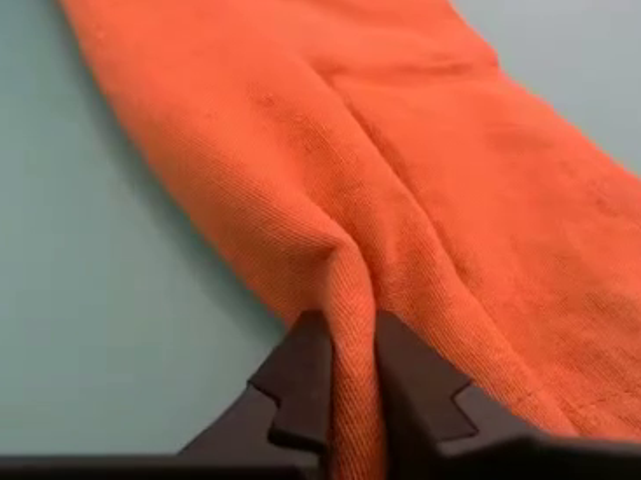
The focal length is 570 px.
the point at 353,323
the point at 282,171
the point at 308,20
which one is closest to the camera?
the point at 353,323

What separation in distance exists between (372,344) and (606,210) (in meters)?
0.11

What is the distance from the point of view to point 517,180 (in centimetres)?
17.2

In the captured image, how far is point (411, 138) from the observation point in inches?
6.69

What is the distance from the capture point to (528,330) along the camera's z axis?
0.14m

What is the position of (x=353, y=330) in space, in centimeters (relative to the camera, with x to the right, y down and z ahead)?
(0.5, 1.5, 9.6)

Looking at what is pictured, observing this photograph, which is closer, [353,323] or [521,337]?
[353,323]

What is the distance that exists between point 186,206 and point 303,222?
0.04 m

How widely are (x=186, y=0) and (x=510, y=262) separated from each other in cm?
12.0

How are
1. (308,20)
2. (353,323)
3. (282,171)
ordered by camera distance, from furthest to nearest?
1. (308,20)
2. (282,171)
3. (353,323)

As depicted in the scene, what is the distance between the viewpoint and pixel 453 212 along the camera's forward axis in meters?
0.16

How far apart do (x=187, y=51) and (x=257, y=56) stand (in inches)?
0.78

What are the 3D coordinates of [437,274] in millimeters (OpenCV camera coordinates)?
(26, 8, 131)

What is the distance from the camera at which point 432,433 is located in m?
0.06

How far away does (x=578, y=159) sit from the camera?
17.9 centimetres

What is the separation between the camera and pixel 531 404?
119 mm

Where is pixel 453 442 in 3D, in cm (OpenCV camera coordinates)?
(1.4, 2.2, 6.1)

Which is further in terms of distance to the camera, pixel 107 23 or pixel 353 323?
pixel 107 23

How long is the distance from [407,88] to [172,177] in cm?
8.6

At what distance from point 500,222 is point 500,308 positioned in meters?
0.03

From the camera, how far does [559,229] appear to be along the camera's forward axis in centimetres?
16.5

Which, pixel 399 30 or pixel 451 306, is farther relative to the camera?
pixel 399 30

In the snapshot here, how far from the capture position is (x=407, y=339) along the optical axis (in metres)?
0.09
